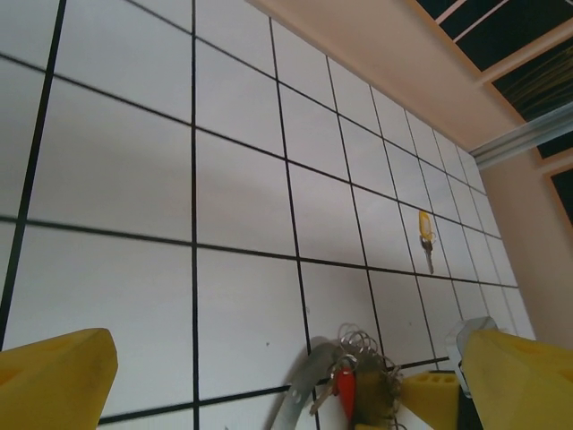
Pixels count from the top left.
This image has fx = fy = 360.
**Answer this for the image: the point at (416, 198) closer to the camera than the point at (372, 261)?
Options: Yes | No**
No

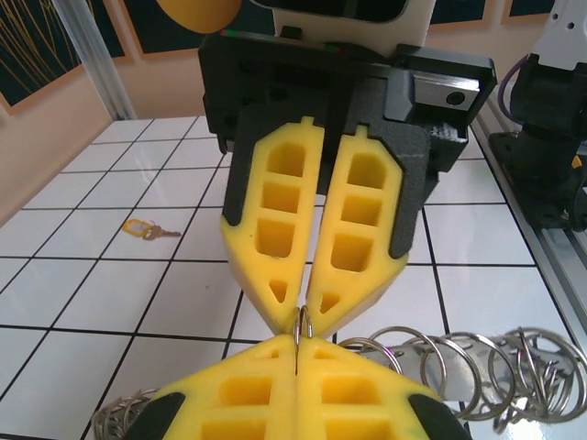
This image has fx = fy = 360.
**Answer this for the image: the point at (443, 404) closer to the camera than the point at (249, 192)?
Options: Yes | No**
Yes

